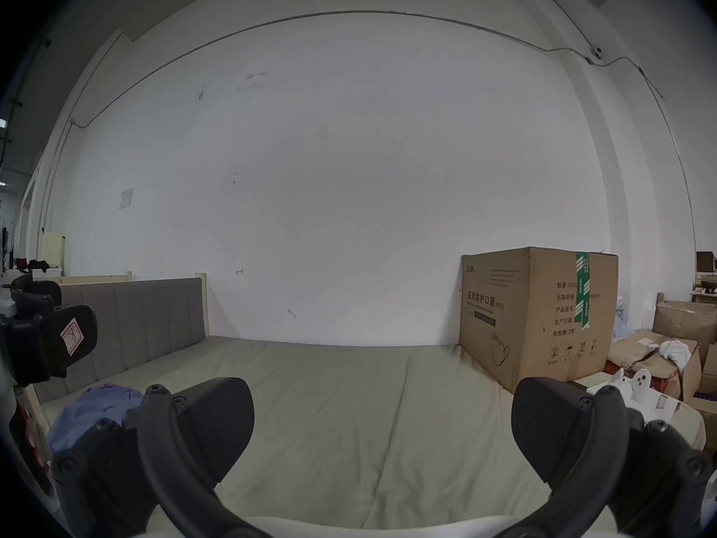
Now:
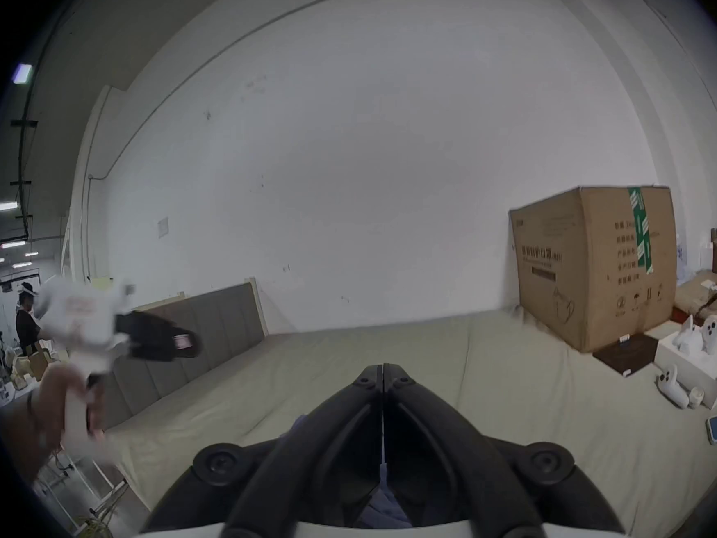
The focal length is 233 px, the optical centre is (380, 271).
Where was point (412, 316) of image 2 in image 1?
[354, 340]
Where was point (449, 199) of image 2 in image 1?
[408, 236]
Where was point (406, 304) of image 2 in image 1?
[350, 328]
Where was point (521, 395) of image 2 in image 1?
[453, 425]
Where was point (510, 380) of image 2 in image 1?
[443, 410]
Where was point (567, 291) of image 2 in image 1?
[504, 337]
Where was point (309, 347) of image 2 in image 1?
[250, 355]
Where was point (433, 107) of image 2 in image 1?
[413, 147]
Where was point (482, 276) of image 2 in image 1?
[426, 312]
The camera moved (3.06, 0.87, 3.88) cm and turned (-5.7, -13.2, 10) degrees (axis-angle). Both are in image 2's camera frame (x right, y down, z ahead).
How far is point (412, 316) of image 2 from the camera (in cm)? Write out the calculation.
Match in image 1: (354, 340)
Lens distortion: small
Without the rotation = (354, 340) rotated by (5.7, 13.2, -10) degrees = (418, 315)
Parallax in x = 418 − 412 = 6 px, too small to triangulate
Estimated depth ≈ 119.7 cm
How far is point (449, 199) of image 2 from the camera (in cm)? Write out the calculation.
Match in image 1: (408, 236)
Lens distortion: small
Without the rotation = (408, 236) rotated by (5.7, 13.2, -10) degrees = (457, 200)
Parallax in x = 457 − 449 = 8 px, too small to triangulate
Estimated depth ≈ 109.6 cm
